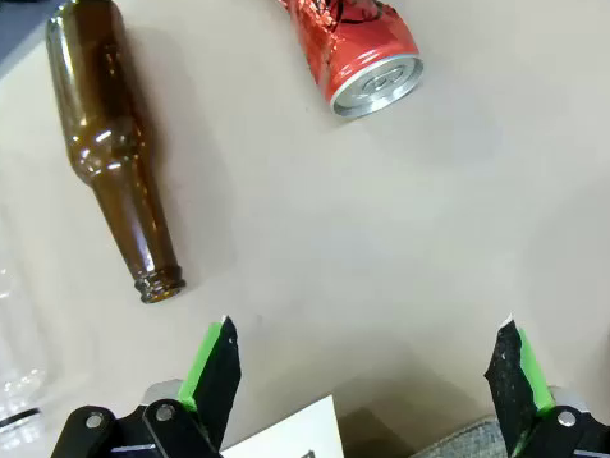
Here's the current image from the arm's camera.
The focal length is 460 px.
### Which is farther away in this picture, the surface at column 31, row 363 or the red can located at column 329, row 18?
The surface at column 31, row 363

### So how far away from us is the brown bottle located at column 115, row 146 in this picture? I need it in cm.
22 centimeters

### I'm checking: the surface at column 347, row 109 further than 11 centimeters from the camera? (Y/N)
Y

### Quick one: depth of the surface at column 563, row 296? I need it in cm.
19 centimeters

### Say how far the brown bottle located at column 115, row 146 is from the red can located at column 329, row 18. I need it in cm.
12 centimeters

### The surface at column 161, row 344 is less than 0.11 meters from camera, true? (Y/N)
N

